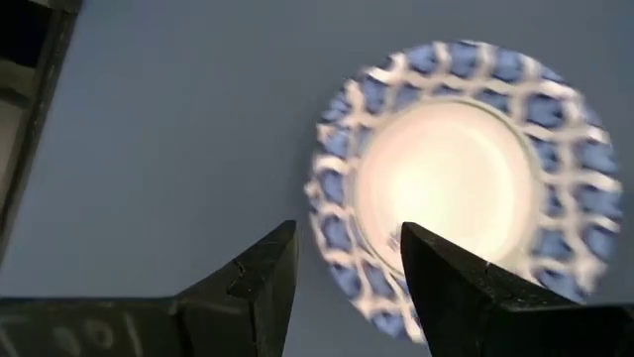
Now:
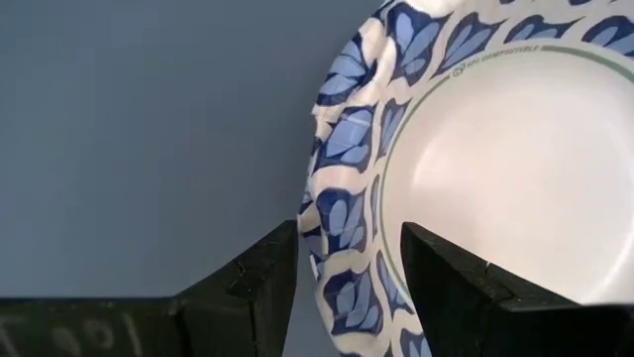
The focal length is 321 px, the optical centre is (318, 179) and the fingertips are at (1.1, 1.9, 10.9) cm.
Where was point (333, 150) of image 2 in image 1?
[329, 149]
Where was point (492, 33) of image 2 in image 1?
[422, 92]
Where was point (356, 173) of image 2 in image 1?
[342, 163]
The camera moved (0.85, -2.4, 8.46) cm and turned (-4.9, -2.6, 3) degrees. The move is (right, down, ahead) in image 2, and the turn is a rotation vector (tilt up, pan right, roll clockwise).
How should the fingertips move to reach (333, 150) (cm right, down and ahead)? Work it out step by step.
Same point in image 1: (329, 149)
Lens distortion: small
With the camera's turn undone = (329, 149) rotated by (4.9, 2.6, -3) degrees = (342, 120)
Parallax in y = 120 - 150 = -30 px
Pixels from centre = 120 - 179 = -59 px
Depth = (focal length * move down - pixels from centre * move ahead) / parallax = (321 * (-2.4) - (-59) * 8.46) / (-30) = (-770.4 - (-499.14)) / (-30) = -271.26 / (-30) = 9.0 cm
Right of the camera = (x - centre x) * depth / focal length = (333 - 318) * 9.0 / 321 = 0.4 cm
Down from the camera = (y - centre y) * depth / focal length = (150 - 179) * 9.0 / 321 = -0.8 cm
From the fingertips = (right, down, depth) - fingertips = (0.4, -0.8, 9.0) - (1.1, 1.9, 10.9) = (-0.7, -2.7, -1.9) cm
Between the fingers? no
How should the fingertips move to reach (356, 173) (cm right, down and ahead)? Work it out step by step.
Same point in image 1: (342, 163)
Lens distortion: small
With the camera's turn undone = (342, 163) rotated by (4.9, 2.6, -3) degrees = (355, 134)
Parallax in y = 134 - 173 = -39 px
Pixels from centre = 134 - 179 = -45 px
Depth = (focal length * move down - pixels from centre * move ahead) / parallax = (321 * (-2.4) - (-45) * 8.46) / (-39) = (-770.4 - (-380.7)) / (-39) = -389.7 / (-39) = 10.0 cm
Right of the camera = (x - centre x) * depth / focal length = (356 - 318) * 10.0 / 321 = 1.2 cm
Down from the camera = (y - centre y) * depth / focal length = (173 - 179) * 10.0 / 321 = -0.2 cm
From the fingertips = (right, down, depth) - fingertips = (1.2, -0.2, 10.0) - (1.1, 1.9, 10.9) = (0.1, -2.1, -0.9) cm
Between the fingers? no
